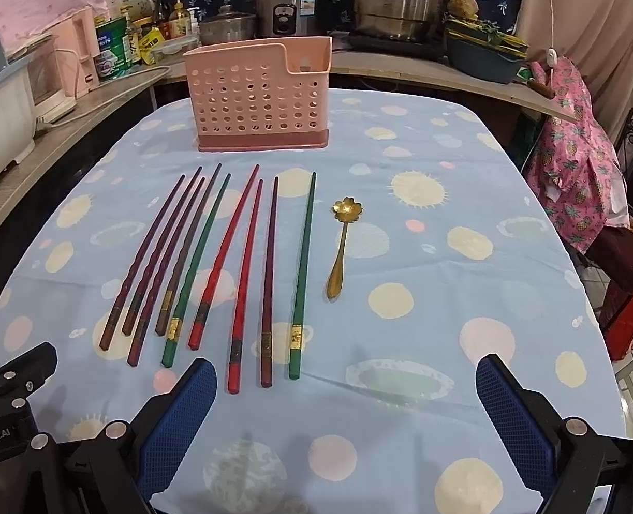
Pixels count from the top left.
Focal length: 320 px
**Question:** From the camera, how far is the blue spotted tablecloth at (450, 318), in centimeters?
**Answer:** Looks like 23 cm.

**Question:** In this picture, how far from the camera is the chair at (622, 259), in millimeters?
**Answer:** That's 630 mm.

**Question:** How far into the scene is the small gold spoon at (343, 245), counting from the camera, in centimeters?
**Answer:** The depth is 29 cm.

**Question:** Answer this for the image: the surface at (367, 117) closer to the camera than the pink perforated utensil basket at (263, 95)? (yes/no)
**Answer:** No.

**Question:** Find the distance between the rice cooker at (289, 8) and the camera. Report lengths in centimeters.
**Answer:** 75 cm, roughly.

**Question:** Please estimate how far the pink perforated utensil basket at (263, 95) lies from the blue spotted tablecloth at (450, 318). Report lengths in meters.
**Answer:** The distance is about 0.33 m.

